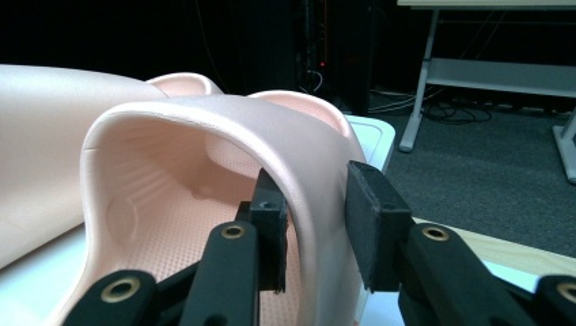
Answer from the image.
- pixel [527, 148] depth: 1.53m
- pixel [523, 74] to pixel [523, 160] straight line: 0.44m
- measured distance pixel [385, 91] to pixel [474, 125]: 0.63m
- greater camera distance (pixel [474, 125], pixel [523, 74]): pixel [474, 125]
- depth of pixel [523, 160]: 1.46m
